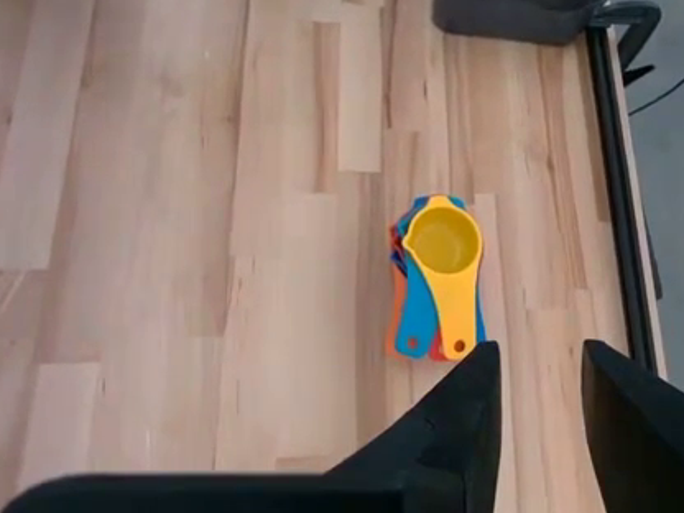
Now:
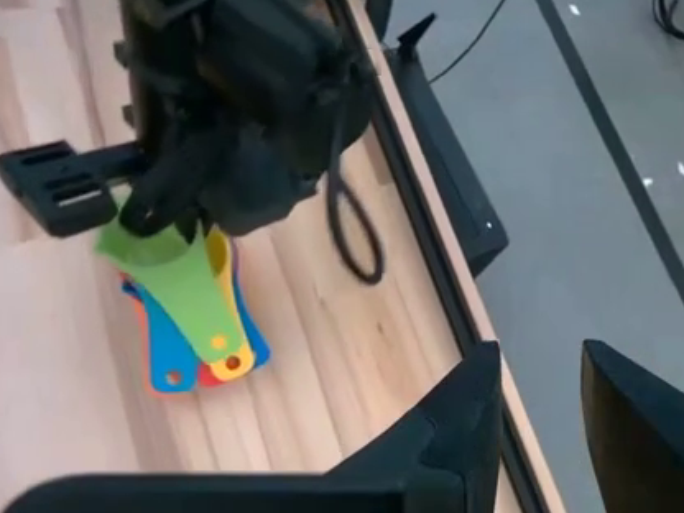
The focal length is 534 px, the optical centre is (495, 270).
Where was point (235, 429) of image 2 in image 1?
hidden
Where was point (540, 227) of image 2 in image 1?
[675, 286]
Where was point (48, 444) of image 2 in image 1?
[295, 366]
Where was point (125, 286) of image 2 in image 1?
[394, 256]
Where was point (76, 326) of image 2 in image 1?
[336, 275]
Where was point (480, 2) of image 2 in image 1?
[673, 55]
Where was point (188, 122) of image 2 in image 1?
moved
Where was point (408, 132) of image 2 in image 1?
[635, 179]
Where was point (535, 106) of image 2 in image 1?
out of view
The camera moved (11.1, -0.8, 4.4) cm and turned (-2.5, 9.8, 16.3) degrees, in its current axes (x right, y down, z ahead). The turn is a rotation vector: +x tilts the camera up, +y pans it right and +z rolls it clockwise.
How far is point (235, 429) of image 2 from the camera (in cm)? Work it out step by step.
In image 1: hidden, so can't triangulate
Depth by eye ≈ 43.9 cm
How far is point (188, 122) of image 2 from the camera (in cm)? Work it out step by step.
In image 1: it moved, so can't triangulate
Depth by eye ≈ 28.7 cm
